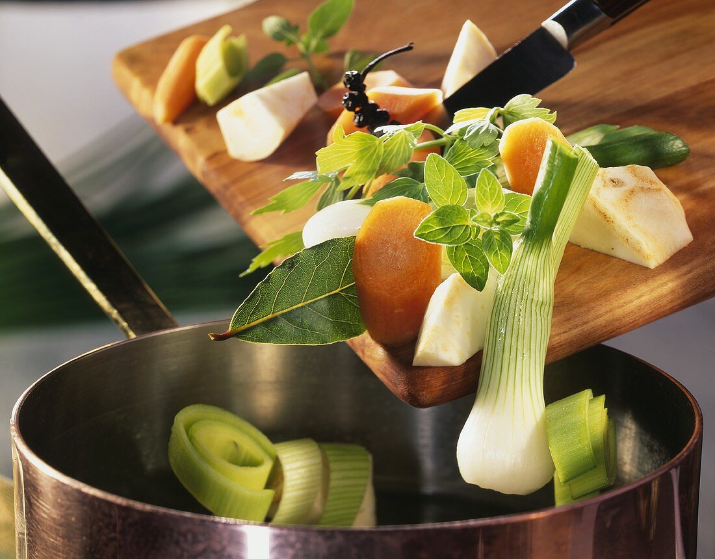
In reality, between the pot rim and the carrot piece at column 394, row 270, the bigger object is the pot rim.
The true width of the carrot piece at column 394, row 270 is 0.027 meters.
The curled leek slice at column 221, row 461 measures 0.030 meters across.
The span of the white root vegetable piece at column 632, row 218 from edge to edge is 0.033 meters.
A straight line from the carrot piece at column 394, row 270 to the string of peppercorns at column 360, row 97 would be 0.137 meters long.
The length of the leek at column 522, row 337 is about 0.100 meters.
